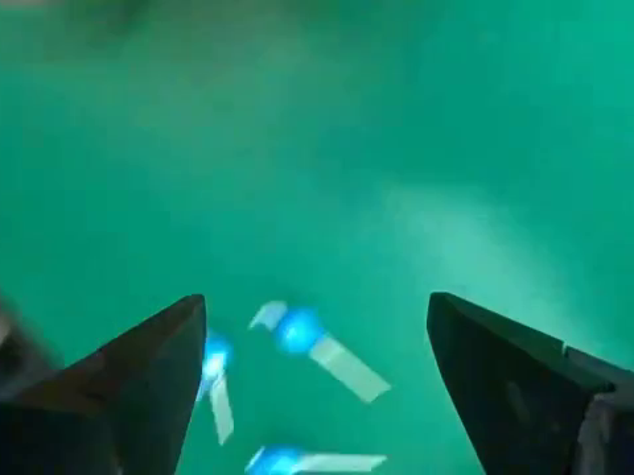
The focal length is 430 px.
Q: Ranking the surface at (458, 290) and the surface at (472, 376) by distance from the camera, which comes out farther?
A: The surface at (458, 290)
Q: What's the z-distance of the surface at (116, 90) from the camera? A rough figure will do.
A: 26 cm
Q: So how far away from us is the surface at (336, 193) in this picture? A rough figure will do.
A: 26 cm
Q: How far into the scene is the surface at (514, 306), counting from the camera? A rough figure will do.
A: 26 cm
Q: Determine whether the surface at (367, 231) is located at a distance greater than 20 cm from the camera. True or false?
A: True
